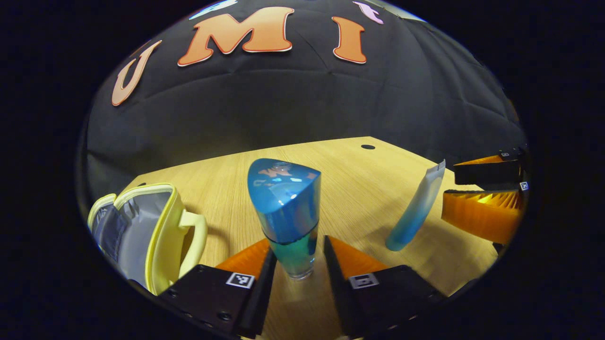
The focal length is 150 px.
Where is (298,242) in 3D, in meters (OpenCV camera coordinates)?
(-0.002, 0.048, 0.082)

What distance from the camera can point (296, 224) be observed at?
7.3 centimetres

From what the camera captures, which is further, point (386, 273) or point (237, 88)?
point (237, 88)

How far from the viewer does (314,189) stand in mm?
73

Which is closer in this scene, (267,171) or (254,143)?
(267,171)

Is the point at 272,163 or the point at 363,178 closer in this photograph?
the point at 272,163

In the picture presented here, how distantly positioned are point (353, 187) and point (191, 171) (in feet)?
1.683

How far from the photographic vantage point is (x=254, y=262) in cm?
8.9

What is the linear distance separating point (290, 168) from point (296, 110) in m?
0.504

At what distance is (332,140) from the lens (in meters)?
0.635

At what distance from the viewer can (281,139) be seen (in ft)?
1.858

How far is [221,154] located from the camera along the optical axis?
1.714 ft

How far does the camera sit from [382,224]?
21.7 cm

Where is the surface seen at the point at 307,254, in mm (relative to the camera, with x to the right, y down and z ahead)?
(5, 71, 100)

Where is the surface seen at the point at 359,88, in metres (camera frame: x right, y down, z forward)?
(0.247, -0.411, 0.522)

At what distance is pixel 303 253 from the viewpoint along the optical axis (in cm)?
9.5

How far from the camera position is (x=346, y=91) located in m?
0.519

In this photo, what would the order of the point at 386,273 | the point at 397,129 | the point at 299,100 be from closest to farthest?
the point at 386,273 → the point at 299,100 → the point at 397,129

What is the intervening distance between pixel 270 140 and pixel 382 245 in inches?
20.37

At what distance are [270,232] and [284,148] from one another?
499 mm

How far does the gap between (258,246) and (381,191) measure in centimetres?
28.1

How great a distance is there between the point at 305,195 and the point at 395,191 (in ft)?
1.030

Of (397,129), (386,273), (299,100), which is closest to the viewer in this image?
(386,273)
